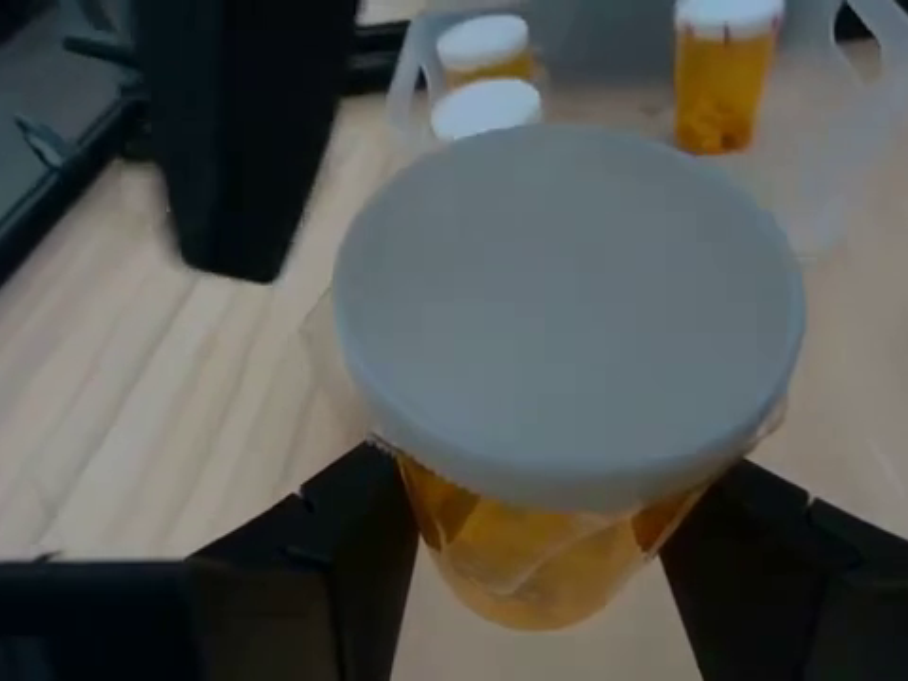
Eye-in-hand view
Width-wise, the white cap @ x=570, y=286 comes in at 2 inches.
